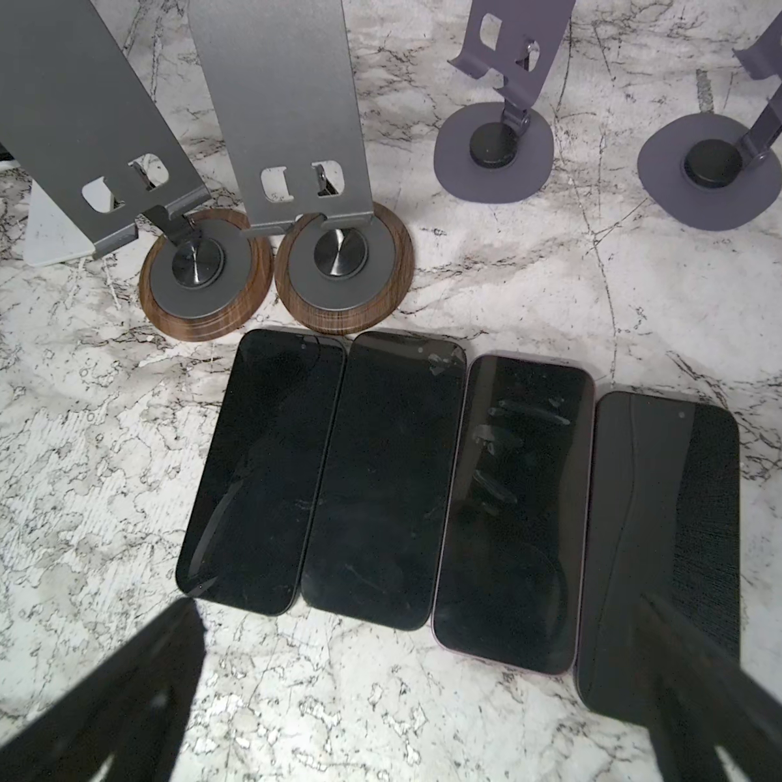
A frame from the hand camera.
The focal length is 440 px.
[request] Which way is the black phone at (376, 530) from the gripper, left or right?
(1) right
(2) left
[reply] 2
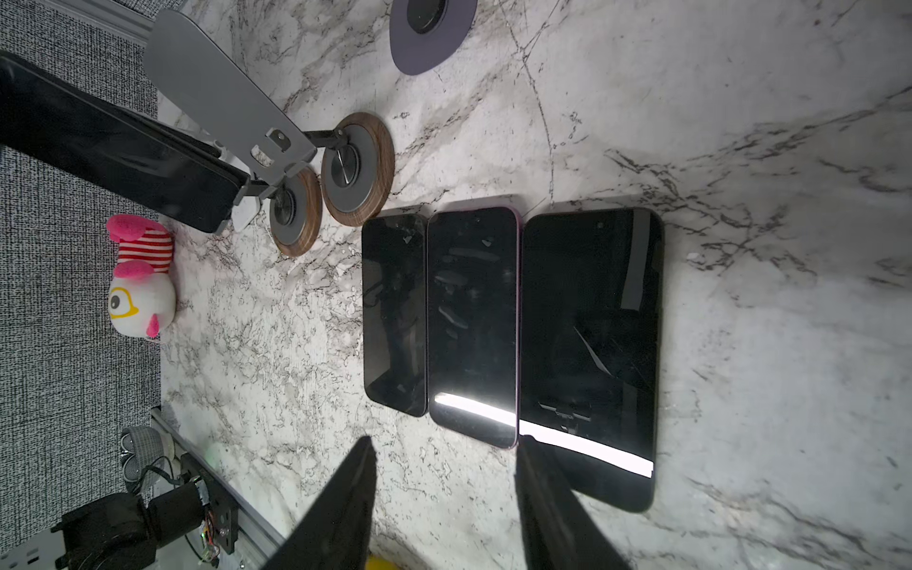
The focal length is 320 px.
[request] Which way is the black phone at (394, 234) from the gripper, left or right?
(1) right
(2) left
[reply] 2
